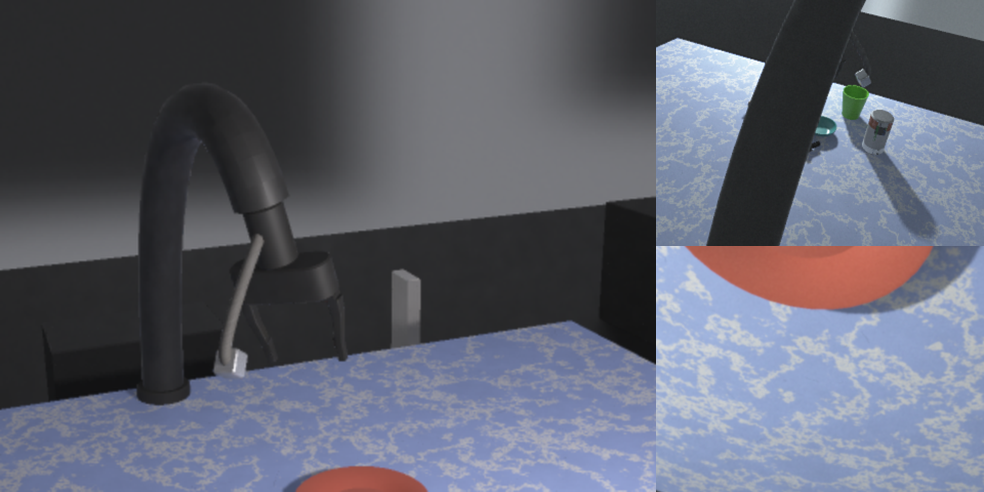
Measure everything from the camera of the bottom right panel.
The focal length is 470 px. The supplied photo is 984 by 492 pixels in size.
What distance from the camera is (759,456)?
658 millimetres

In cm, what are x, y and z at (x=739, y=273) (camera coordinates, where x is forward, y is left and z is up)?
(35.1, 5.8, 7.0)

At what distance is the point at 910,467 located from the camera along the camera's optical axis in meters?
0.593

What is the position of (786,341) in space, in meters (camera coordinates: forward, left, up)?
(0.430, 0.030, 0.025)

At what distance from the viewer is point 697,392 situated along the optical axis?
543mm

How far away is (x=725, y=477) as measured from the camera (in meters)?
0.754

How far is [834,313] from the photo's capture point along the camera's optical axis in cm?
38.6

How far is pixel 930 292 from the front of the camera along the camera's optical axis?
1.136ft

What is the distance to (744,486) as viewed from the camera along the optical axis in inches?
30.32

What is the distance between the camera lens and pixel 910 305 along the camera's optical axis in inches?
14.21

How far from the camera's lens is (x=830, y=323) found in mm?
398
